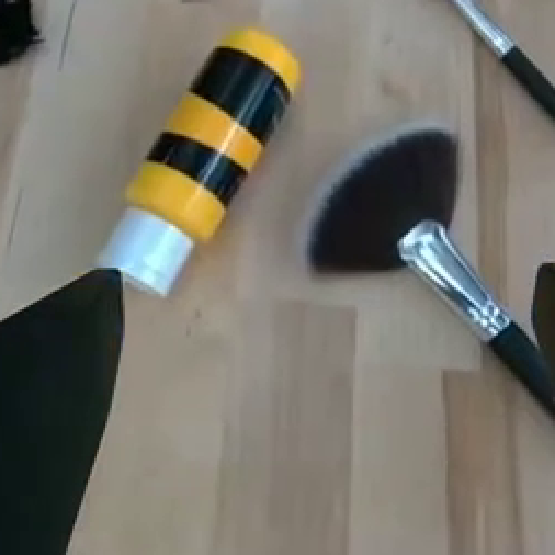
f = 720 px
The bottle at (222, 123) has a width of three centimetres.
